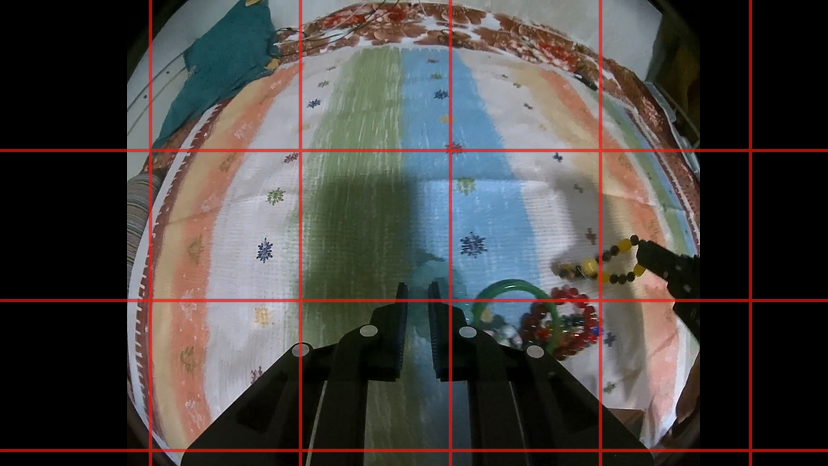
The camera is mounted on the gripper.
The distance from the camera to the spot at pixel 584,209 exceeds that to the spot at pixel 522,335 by 4.6 centimetres.
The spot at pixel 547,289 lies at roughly 16.6 centimetres from the camera.
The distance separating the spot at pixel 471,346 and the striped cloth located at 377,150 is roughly 20.7 centimetres.
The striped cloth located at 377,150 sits 21.9 centimetres from the camera.
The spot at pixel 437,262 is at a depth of 17.4 centimetres.
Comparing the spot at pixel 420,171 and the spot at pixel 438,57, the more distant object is the spot at pixel 438,57.
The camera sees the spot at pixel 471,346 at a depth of 6.9 centimetres.
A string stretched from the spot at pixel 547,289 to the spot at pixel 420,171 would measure 16.2 centimetres.
